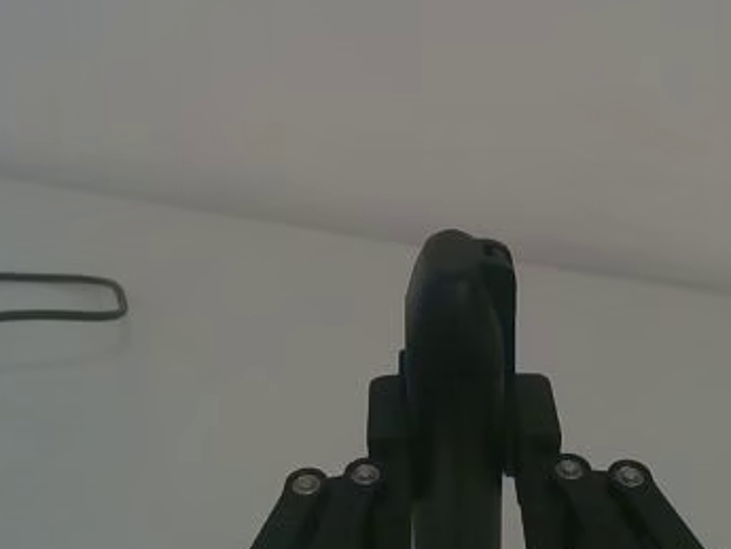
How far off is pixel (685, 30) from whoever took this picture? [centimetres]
It's 47.0 centimetres away.
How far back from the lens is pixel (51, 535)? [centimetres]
35.8 centimetres from the camera.
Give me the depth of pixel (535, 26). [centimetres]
I'd estimate 50.1 centimetres.
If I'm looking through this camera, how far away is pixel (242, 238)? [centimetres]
58.8 centimetres, roughly.
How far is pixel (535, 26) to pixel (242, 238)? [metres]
It's about 0.244 metres.
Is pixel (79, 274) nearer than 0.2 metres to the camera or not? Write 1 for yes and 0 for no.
0
